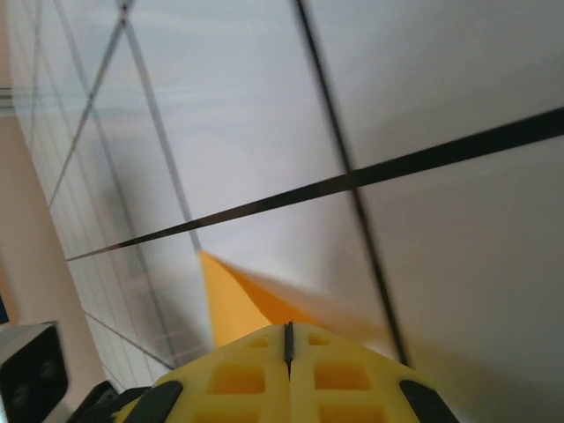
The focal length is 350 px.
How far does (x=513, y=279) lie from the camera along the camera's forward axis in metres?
0.06

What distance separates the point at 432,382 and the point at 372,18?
81 mm

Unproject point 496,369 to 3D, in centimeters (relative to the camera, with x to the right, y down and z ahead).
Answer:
(4.2, 3.0, 6.8)

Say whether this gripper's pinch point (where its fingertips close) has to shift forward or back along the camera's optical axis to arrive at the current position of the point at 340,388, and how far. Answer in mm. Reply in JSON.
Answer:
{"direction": "back", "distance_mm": 20}

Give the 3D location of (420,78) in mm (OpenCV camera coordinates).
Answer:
(26, -25, 64)

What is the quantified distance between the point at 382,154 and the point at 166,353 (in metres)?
0.24

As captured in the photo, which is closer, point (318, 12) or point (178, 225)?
point (318, 12)

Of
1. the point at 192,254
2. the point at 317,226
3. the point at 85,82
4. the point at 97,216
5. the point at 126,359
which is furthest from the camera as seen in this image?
the point at 126,359

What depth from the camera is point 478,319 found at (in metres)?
0.07

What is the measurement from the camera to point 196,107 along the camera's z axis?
12.8 cm

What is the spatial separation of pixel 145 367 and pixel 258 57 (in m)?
0.33

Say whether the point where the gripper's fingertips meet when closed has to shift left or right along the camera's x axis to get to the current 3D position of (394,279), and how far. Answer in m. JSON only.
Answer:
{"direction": "right", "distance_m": 0.024}

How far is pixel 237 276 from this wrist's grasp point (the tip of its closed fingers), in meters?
0.05

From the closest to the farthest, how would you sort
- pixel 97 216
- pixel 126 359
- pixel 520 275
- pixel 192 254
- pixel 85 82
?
pixel 520 275 → pixel 192 254 → pixel 85 82 → pixel 97 216 → pixel 126 359

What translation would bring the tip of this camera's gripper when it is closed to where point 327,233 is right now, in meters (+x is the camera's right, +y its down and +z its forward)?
(0.010, -0.030, 0.001)

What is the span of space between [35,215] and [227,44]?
2.326 ft

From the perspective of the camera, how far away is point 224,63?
0.11 metres

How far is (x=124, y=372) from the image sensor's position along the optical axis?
1.492ft

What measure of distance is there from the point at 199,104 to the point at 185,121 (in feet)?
0.05

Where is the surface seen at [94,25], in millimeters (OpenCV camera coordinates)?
(-102, -103, 187)

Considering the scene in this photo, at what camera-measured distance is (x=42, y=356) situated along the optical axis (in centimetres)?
17.3

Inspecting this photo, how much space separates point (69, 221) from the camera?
47.3 cm

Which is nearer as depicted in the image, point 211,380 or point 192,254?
point 211,380

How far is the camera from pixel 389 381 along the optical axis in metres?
0.06

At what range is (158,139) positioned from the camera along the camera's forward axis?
16.3 centimetres

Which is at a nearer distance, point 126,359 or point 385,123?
point 385,123
